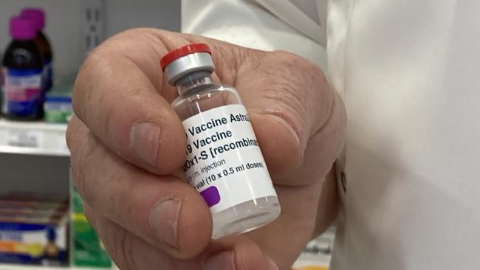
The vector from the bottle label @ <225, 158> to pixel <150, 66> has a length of 41 mm.
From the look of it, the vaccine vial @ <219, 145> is 256 mm from the camera.
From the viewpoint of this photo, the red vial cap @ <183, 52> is 264 mm away.
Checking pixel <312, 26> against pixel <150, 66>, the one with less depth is pixel <150, 66>.
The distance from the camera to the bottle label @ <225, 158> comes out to 255 mm.
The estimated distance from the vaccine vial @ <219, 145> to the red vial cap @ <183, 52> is 27 mm.
